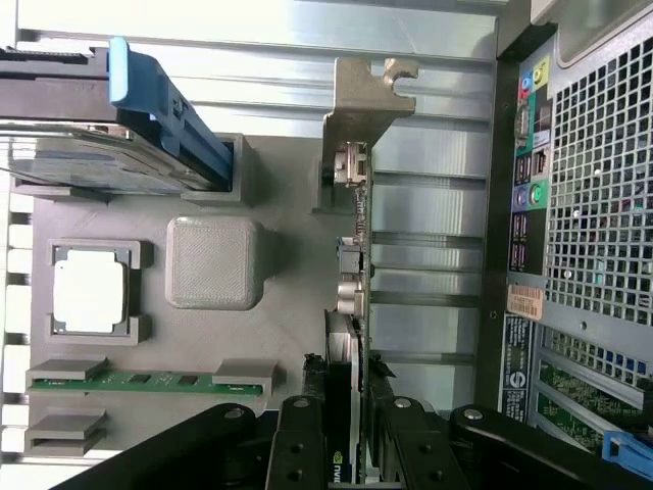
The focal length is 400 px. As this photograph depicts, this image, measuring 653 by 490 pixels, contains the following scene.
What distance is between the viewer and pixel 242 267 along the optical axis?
0.398ft

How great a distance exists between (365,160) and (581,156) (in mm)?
125

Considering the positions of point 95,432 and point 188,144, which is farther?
point 95,432

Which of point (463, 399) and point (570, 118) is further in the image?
point (463, 399)

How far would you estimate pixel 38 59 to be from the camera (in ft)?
0.362

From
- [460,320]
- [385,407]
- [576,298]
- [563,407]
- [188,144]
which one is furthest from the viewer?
[460,320]

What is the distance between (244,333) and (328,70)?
0.599ft

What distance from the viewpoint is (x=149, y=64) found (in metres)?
0.109

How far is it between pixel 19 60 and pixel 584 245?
0.740 ft

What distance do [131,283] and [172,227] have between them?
15.1cm

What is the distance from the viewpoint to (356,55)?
0.878 feet

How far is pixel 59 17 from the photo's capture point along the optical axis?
10.30 inches

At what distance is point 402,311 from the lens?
27.2cm

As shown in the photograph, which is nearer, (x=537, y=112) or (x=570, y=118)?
(x=570, y=118)

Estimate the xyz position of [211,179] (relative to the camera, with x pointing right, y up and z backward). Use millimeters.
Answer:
(-57, 35, -201)

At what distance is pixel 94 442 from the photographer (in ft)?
0.807

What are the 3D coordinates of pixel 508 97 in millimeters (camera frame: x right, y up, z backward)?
(115, 96, -251)

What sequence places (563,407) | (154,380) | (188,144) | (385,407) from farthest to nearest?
(154,380)
(563,407)
(188,144)
(385,407)

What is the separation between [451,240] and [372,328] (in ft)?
0.261

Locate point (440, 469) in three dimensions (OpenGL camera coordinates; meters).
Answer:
(0.022, -0.042, -0.076)

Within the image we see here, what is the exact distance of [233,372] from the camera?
0.815 ft

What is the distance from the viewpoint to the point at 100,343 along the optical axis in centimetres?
24.7

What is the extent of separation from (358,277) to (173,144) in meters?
0.081
